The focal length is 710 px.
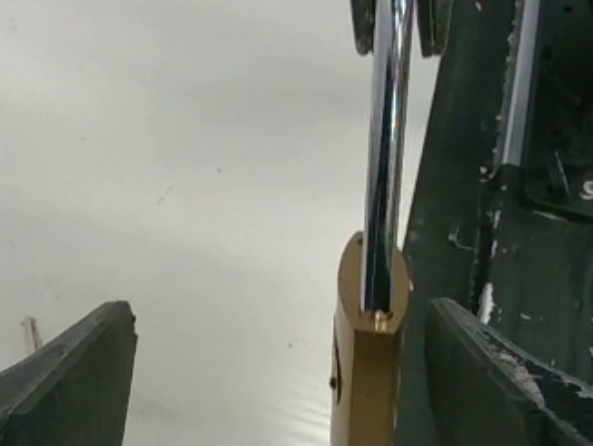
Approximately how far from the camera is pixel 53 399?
96 mm

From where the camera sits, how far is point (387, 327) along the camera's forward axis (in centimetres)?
13.9

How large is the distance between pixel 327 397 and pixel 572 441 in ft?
0.87

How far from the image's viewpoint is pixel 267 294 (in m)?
0.36

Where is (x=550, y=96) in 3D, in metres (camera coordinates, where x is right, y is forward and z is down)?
(0.149, 0.417, -0.074)

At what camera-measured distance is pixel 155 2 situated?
17.35 inches

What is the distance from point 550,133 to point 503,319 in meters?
0.12

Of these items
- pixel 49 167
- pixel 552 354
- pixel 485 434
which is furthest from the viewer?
pixel 49 167

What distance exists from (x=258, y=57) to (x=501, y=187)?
162 millimetres

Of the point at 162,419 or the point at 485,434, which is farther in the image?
the point at 162,419

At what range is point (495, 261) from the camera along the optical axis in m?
0.37

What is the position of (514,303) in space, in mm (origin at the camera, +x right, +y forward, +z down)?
(112, 364, 42)

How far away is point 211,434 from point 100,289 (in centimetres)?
9.1

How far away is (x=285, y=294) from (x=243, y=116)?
111 millimetres

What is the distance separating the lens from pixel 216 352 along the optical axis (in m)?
0.34

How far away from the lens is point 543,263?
37.6 centimetres

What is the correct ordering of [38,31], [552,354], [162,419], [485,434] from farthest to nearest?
1. [38,31]
2. [552,354]
3. [162,419]
4. [485,434]

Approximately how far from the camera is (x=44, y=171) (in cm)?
37.9

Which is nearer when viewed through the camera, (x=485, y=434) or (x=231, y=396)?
(x=485, y=434)

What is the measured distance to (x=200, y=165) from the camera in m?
0.39

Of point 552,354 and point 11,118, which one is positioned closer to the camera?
point 552,354

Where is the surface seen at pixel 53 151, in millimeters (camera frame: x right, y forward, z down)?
(-133, 385, -39)

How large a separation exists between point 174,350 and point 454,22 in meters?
0.29
